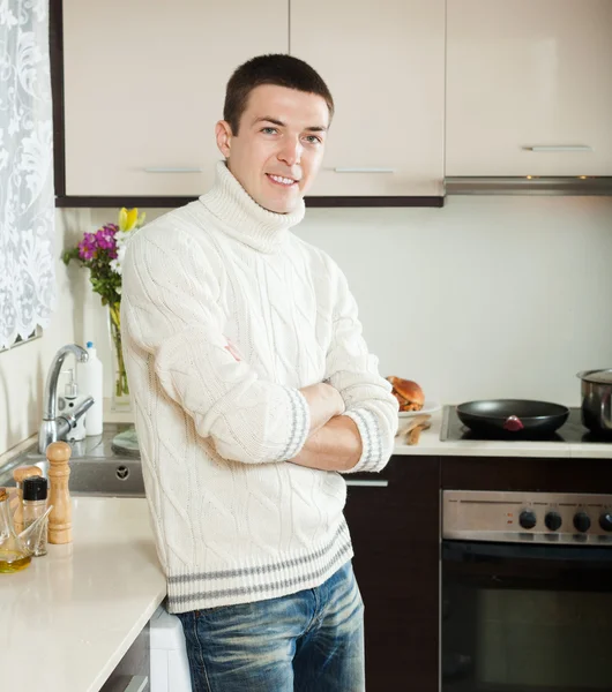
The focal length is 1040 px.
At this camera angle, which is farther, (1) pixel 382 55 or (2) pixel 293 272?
(1) pixel 382 55

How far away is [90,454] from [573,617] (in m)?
1.31

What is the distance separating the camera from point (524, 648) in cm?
272

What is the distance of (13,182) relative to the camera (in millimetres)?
2348

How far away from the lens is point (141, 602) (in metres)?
1.57

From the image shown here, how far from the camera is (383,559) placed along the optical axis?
2688 millimetres

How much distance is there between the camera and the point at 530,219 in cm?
312

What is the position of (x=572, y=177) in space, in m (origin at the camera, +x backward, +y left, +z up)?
(-2.76, -0.71, 0.45)

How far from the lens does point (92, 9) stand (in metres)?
2.75

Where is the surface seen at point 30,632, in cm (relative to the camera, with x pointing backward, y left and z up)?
(-145, 39, -40)

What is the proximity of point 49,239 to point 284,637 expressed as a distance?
129cm

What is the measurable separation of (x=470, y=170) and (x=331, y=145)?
0.38 meters

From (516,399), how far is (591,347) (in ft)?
1.09

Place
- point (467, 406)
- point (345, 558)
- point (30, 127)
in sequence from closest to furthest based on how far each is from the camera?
point (345, 558)
point (30, 127)
point (467, 406)

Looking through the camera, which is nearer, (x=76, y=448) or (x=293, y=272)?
(x=293, y=272)

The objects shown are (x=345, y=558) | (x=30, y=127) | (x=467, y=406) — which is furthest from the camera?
(x=467, y=406)

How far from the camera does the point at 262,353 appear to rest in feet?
5.60

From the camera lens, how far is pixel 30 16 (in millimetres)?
2377

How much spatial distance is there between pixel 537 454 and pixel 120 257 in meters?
1.21

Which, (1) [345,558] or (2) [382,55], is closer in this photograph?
(1) [345,558]

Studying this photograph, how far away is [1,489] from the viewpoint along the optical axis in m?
1.70

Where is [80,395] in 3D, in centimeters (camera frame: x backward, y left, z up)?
(-276, 60, -13)

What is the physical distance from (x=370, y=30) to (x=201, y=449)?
151cm
